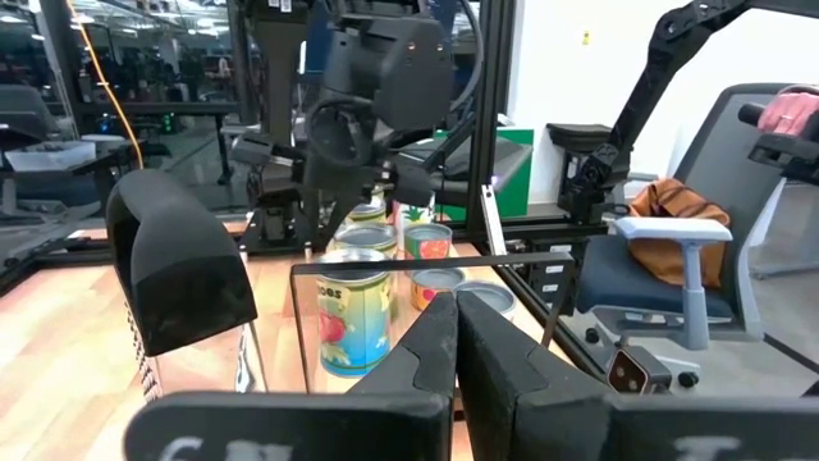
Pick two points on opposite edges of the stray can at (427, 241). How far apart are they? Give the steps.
Real size ≈ 5.9 cm
Edge pixels: (405, 241), (451, 241)
Apparent size = 451 - 405 = 46 px
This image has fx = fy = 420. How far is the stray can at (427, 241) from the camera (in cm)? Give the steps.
Depth = focal length × real size / apparent size = 420 × 5.9 / 46 = 53.9 cm
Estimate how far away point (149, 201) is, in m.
0.200
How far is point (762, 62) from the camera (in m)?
2.113
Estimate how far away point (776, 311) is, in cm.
211.3
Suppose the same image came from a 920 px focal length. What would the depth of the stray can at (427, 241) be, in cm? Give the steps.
Depth = focal length × real size / apparent size = 920 × 5.9 / 46 = 118.0 cm
